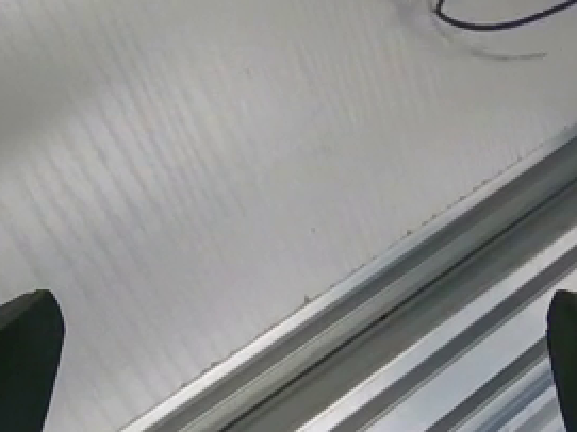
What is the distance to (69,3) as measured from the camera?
21.3cm

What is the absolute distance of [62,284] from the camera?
0.232m

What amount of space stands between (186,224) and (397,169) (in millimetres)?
78

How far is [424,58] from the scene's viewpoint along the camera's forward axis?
0.276 metres

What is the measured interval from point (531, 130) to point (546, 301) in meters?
0.075

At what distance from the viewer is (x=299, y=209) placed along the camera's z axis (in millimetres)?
266

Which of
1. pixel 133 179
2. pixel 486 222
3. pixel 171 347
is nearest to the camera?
pixel 133 179

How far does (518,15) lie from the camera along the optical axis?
29.2 centimetres

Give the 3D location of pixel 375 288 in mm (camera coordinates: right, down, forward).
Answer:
(29, 26, 294)

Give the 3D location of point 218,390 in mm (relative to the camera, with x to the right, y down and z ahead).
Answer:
(-25, 57, 271)

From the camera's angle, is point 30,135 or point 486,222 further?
point 486,222

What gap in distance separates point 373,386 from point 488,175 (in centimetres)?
8.8

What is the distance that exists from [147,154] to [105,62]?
0.028 metres

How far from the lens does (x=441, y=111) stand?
28.5 centimetres

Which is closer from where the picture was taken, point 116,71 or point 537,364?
point 116,71

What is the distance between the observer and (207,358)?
0.263 metres

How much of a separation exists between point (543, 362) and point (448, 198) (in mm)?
100

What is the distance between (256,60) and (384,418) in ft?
0.478

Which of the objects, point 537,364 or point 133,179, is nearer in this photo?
point 133,179

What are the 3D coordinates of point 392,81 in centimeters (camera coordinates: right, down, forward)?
(3.2, -4.4, 27.2)

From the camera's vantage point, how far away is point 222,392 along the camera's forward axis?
273 millimetres

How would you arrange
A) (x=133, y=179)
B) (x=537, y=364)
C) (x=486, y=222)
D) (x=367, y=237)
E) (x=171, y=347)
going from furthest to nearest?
1. (x=537, y=364)
2. (x=486, y=222)
3. (x=367, y=237)
4. (x=171, y=347)
5. (x=133, y=179)

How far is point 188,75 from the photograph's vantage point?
0.770ft
